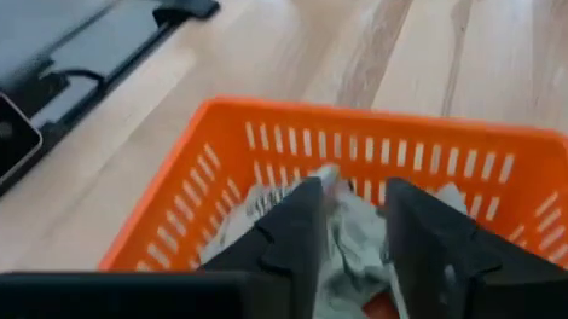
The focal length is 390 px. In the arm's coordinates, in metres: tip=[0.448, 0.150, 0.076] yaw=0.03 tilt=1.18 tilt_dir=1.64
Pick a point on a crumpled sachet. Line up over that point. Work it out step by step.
Crumpled sachet: pixel (347, 238)
Going straight down, the gripper lands at: (358, 297)
Gap right in the picture ≈ -0.003 m
Gap up in the picture ≈ 0.024 m
Picture right, in the arm's axes = (cos(yaw), sin(yaw)) = (cos(0.03), sin(0.03)) = (1.000, 0.030)
Picture up, in the arm's axes = (-sin(yaw), cos(yaw)) = (-0.030, 1.000)
Move = gap right · picture right + gap up · picture up = -0.003 · (1.000, 0.030) + 0.024 · (-0.030, 1.000) = (-0.004, 0.024) m
Goal = tip + move = (0.448, 0.150) + (-0.004, 0.024) = (0.444, 0.174) m
Distance to move = √((-0.004)² + 0.024²) = 0.024 m
Lined up to begin with (within 0.02 m)? 0.024 ≥ 0.02, so no
